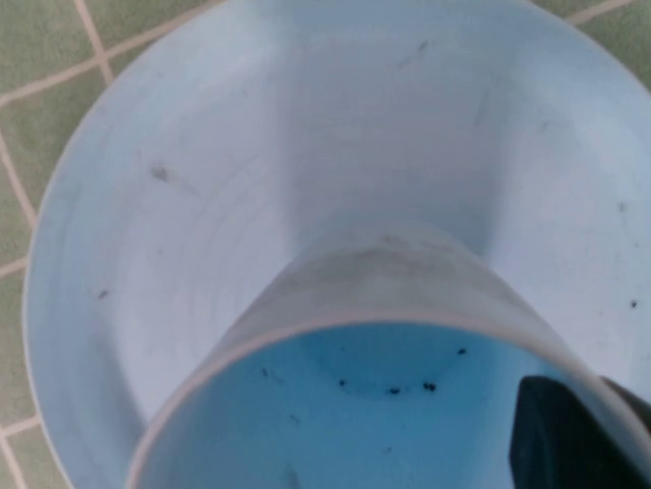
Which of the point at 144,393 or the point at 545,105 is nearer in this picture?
the point at 545,105

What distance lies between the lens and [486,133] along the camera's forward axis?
0.189m

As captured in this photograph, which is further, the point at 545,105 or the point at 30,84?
the point at 30,84

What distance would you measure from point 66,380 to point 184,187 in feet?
0.242

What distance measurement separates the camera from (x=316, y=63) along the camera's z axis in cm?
18.9

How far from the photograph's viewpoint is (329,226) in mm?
197

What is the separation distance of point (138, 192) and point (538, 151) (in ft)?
0.417

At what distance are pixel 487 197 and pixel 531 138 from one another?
0.022 metres

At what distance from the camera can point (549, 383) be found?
10.7 centimetres

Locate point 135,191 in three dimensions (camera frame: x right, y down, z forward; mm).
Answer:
(-60, -20, 203)

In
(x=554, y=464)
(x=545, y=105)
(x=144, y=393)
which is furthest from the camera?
(x=144, y=393)

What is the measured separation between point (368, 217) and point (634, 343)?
0.089 metres

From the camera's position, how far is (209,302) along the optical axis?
0.204 meters

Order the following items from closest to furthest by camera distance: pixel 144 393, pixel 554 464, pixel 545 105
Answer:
pixel 554 464, pixel 545 105, pixel 144 393

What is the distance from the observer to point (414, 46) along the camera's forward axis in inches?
7.34

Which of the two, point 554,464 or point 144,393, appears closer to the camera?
point 554,464

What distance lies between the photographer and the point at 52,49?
0.211 m

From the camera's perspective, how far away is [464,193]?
191 millimetres

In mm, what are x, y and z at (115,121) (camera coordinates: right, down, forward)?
(-63, -41, 194)

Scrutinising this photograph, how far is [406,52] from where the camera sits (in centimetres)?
18.7

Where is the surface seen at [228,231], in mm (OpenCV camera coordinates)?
(-29, -7, 202)

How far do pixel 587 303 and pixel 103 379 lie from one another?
0.513ft
